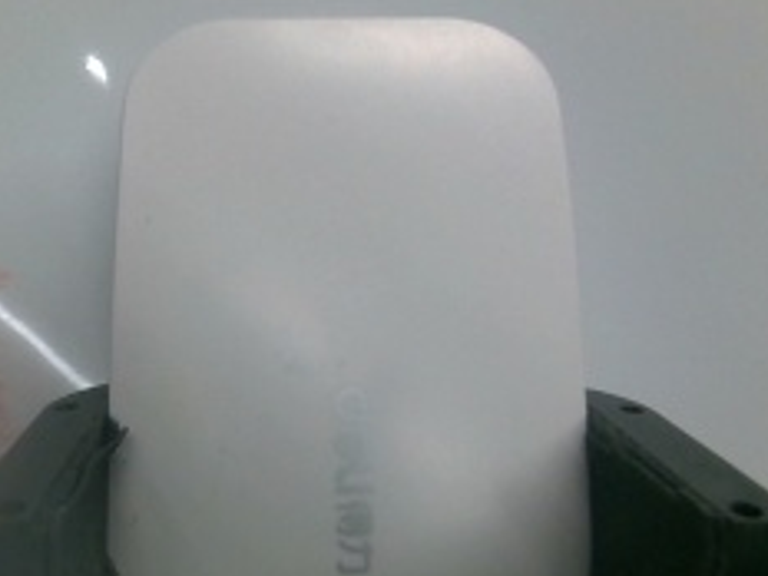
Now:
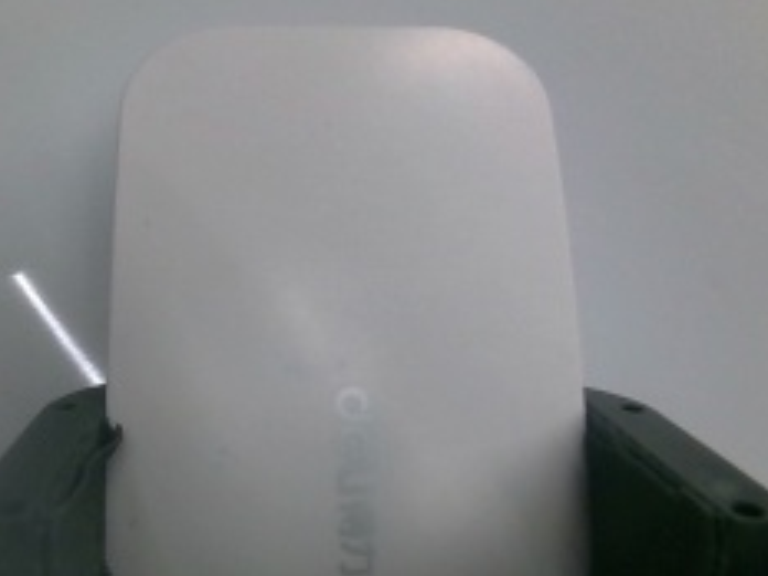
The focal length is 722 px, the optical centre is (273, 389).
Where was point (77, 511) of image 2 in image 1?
on the gripper
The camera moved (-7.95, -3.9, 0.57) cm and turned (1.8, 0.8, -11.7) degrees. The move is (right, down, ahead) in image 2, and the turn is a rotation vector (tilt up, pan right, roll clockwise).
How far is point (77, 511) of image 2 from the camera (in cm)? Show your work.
In image 1: it moves with the camera, so can't triangulate
Depth by eye ≈ 7.4 cm
